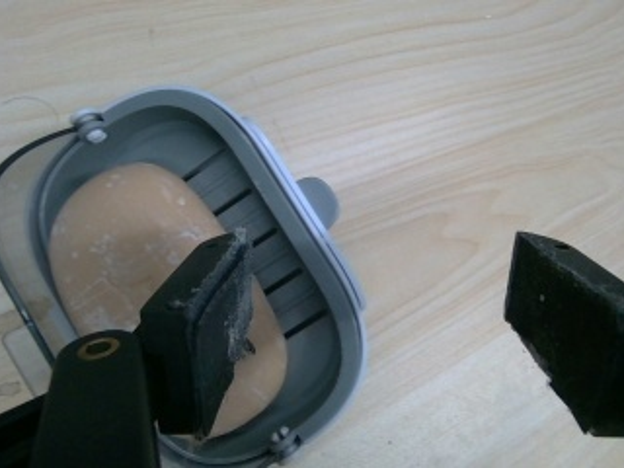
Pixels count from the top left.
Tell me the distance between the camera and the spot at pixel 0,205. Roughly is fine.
7 inches
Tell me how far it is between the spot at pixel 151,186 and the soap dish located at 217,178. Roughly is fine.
1 inch
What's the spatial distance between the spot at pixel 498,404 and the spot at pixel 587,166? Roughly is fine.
7 inches
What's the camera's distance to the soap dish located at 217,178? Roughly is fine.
6 inches
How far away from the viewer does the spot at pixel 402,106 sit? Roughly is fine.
9 inches
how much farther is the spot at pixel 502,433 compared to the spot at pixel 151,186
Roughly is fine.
2 inches
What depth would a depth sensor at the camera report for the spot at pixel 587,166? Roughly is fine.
10 inches
